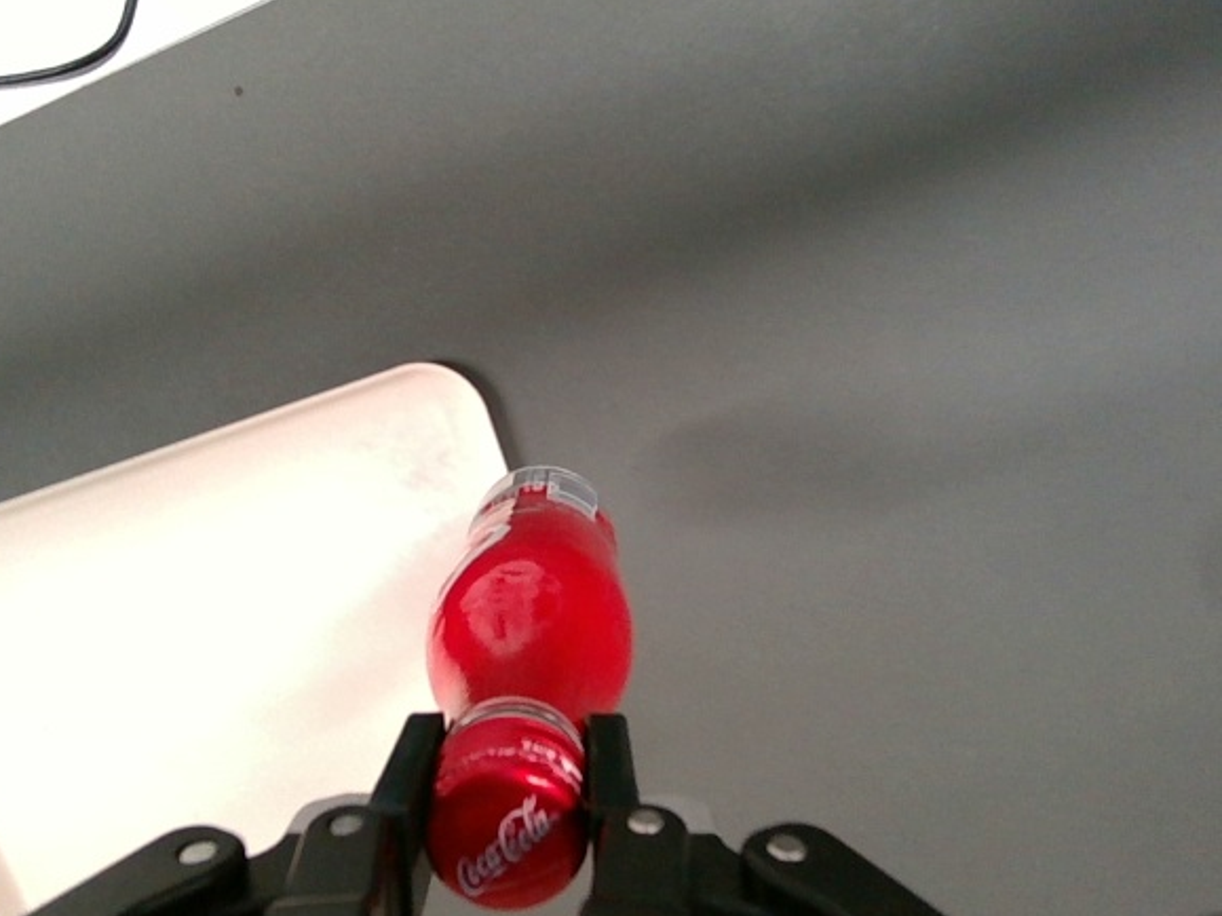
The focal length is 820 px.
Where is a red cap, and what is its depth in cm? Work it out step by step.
Position in the image: (507, 838)
Endpoints: (506, 697), (506, 908)
Span in pixels = 908 − 697 = 211 px
Physical span ≈ 3.3 cm
Depth = focal length × physical span / span in pixels = 820 × 3.3 / 211 = 12.8 cm
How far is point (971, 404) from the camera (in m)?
0.417
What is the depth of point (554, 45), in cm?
39.7
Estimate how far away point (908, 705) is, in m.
0.445
